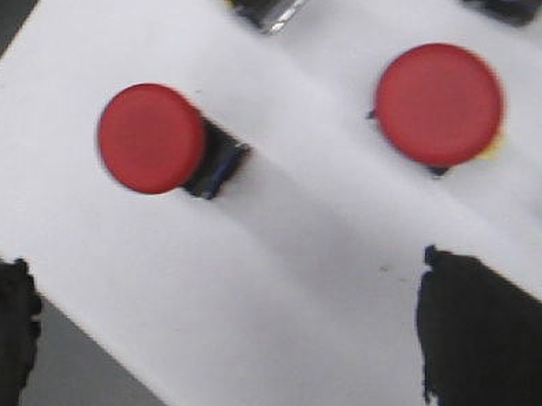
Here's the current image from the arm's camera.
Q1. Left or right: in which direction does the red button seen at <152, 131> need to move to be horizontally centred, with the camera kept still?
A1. Right

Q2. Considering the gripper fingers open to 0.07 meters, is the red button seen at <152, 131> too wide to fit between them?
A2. No

